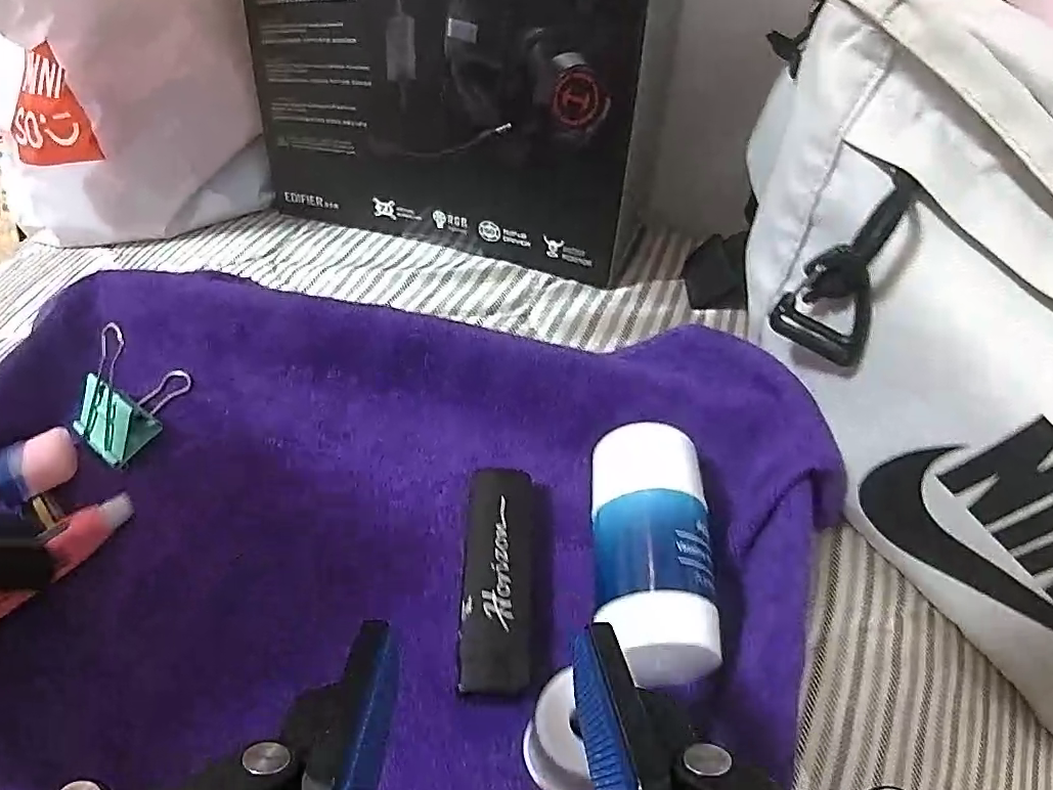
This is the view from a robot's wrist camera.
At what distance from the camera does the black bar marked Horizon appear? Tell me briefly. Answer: Around 18.8 cm.
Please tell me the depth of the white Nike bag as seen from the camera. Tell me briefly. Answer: The camera is 13.7 cm from the white Nike bag.
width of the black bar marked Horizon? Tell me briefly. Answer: I'd put it at 2.1 cm.
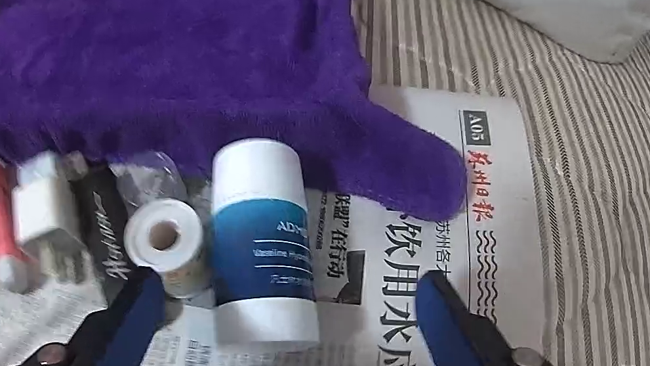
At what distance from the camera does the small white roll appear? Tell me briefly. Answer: Around 14.6 cm.
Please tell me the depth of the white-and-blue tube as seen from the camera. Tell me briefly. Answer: The camera is 13.0 cm from the white-and-blue tube.
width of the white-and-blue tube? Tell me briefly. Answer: I'd put it at 3.4 cm.
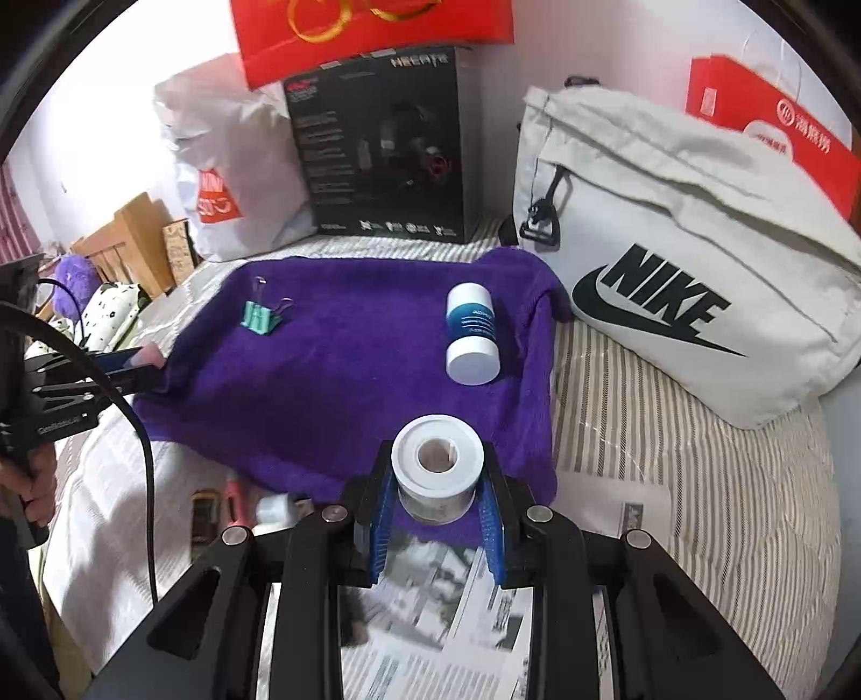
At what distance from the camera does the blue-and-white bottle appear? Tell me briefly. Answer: Around 21.9 cm.
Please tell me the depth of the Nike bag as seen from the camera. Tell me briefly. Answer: The camera is 17.3 cm from the Nike bag.
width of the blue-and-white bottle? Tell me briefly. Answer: I'd put it at 3.3 cm.
